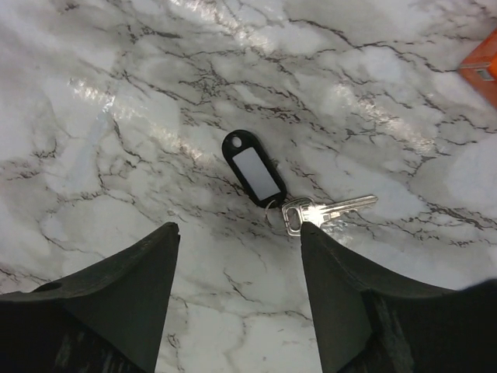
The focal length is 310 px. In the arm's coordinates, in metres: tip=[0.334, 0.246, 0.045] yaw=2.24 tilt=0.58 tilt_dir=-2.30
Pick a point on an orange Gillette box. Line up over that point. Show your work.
Orange Gillette box: at (477, 69)
Going straight down, the gripper lands at: (245, 205)
Error right in the picture ~ 0.103 m
Error up in the picture ~ 0.073 m
Picture right, in the arm's axes = (cos(yaw), sin(yaw)) = (cos(2.24), sin(2.24)) = (-0.620, 0.784)
Picture up, in the arm's axes = (-sin(yaw), cos(yaw)) = (-0.784, -0.620)
Move = error right * picture right + error up * picture up = 0.103 * (-0.620, 0.784) + 0.073 * (-0.784, -0.620) = (-0.121, 0.035) m
Goal = tip + move = (0.334, 0.246) + (-0.121, 0.035) = (0.213, 0.281) m
Length of the move = sqrt((-0.121)**2 + 0.035**2) = 0.126 m
Lined up already (within 0.02 m)? 0.126 >= 0.02, so no
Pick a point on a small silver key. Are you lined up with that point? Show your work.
Small silver key: at (318, 214)
Going straight down, the gripper lands at: (245, 205)
Error right in the picture ~ 0.043 m
Error up in the picture ~ -0.004 m
Picture right, in the arm's axes = (cos(yaw), sin(yaw)) = (cos(2.24), sin(2.24)) = (-0.620, 0.784)
Picture up, in the arm's axes = (-sin(yaw), cos(yaw)) = (-0.784, -0.620)
Move = error right * picture right + error up * picture up = 0.043 * (-0.620, 0.784) + (-0.004) * (-0.784, -0.620) = (-0.024, 0.036) m
Goal = tip + move = (0.334, 0.246) + (-0.024, 0.036) = (0.310, 0.282) m
Length of the move = sqrt((-0.024)**2 + 0.036**2) = 0.043 m
Lined up (within 0.02 m)? 0.043 >= 0.02, so no
